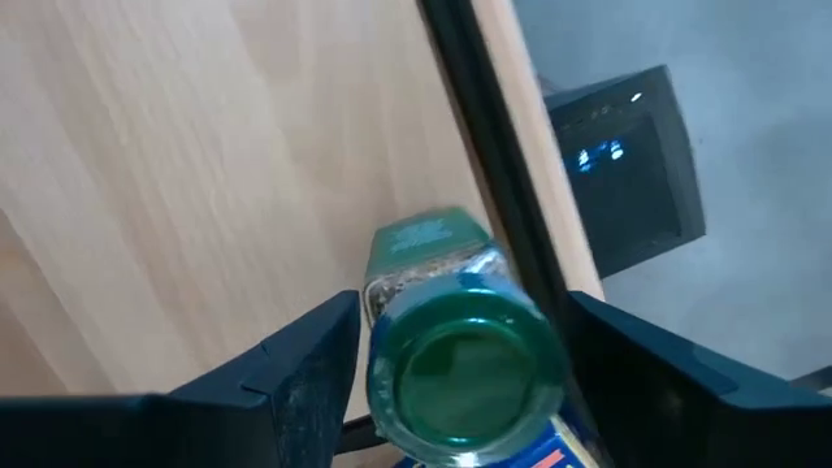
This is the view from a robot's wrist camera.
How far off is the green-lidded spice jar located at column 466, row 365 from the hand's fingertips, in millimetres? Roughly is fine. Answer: 23
